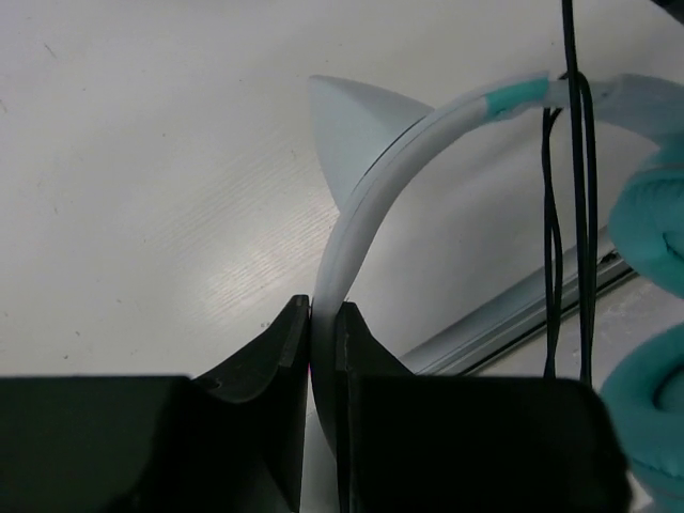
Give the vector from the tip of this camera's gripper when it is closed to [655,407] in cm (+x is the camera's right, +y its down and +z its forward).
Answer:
(12.2, 3.8, 0.4)

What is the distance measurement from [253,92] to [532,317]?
0.285 metres

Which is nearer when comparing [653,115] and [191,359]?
[653,115]

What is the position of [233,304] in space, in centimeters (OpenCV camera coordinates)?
(-9.1, 3.7, 35.2)

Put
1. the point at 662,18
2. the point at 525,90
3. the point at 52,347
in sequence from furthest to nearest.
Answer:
the point at 52,347 → the point at 662,18 → the point at 525,90

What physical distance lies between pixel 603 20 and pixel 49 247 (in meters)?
0.481

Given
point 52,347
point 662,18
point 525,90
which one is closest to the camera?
point 525,90

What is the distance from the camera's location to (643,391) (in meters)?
0.159

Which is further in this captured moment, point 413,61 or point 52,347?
point 52,347

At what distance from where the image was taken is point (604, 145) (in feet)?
1.021

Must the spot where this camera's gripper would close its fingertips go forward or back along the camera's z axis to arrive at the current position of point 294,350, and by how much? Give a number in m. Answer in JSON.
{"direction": "back", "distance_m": 0.054}

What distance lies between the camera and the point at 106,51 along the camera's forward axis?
345mm

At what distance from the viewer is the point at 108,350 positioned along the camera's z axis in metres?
0.368

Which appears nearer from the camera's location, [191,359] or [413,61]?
[413,61]

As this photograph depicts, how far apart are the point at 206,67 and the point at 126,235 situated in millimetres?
155

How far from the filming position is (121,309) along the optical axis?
36.3cm

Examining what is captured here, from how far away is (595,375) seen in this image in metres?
0.319

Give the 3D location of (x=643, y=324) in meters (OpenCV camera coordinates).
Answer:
(0.227, 0.048, 0.313)

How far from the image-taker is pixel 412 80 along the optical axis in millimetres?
322

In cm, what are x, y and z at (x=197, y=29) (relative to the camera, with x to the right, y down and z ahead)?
(-11.7, -18.7, 33.6)

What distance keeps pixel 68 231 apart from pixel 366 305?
26.6cm

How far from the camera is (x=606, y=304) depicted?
31.5 cm

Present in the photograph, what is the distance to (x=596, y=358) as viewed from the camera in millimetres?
318

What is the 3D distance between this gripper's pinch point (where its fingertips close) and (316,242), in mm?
194

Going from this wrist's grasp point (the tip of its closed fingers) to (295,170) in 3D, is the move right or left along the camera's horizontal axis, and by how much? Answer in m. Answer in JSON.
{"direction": "left", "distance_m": 0.031}

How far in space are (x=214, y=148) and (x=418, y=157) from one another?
253 mm

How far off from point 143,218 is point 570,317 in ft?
1.161
